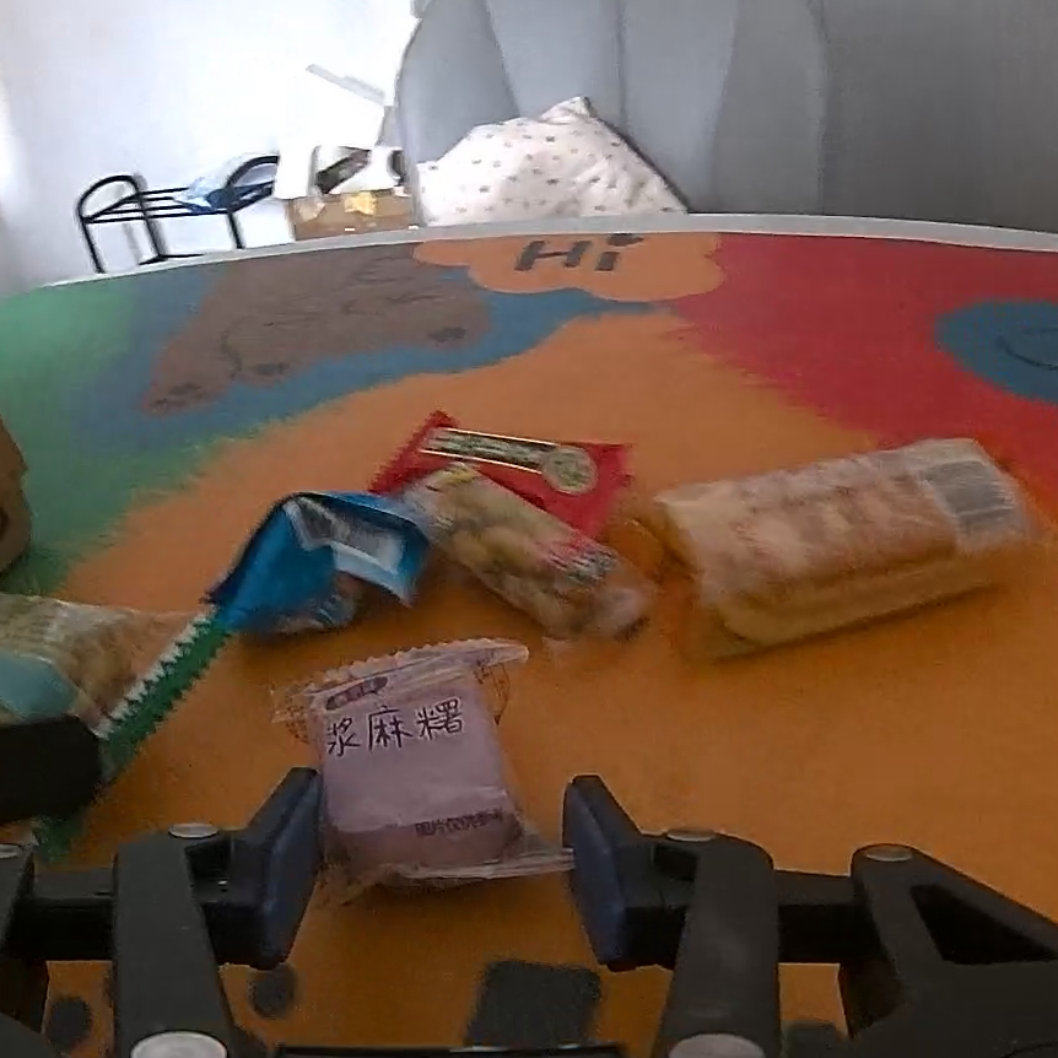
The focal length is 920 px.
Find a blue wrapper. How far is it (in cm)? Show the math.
Location: (317, 541)
Edge pixels: (235, 566), (426, 558)
Span in the image = √((426 − 235)² + (566 − 558)²) = 191 px
Actual span ≈ 4.7 cm
Distance from the camera = focal length × actual span / span in the image = 920 × 4.7 / 191 = 22.6 cm
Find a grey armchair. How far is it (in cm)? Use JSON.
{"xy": [685, 31], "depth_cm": 83.3}
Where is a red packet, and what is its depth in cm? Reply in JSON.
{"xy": [577, 486], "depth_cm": 24.0}
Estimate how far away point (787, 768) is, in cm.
17.4
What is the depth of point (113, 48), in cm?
203.9
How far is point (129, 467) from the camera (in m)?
0.333
